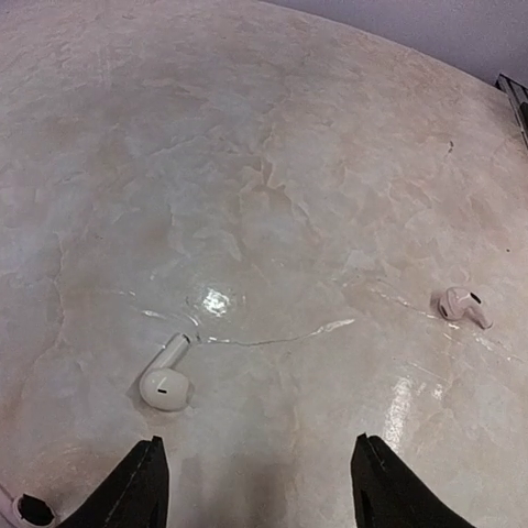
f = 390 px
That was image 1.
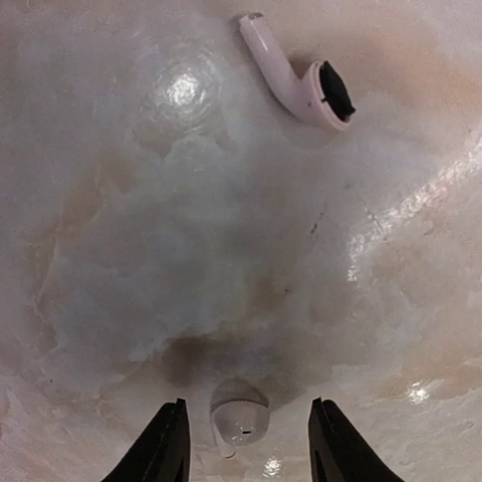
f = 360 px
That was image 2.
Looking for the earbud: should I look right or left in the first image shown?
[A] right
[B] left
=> B
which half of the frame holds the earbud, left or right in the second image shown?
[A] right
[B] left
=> A
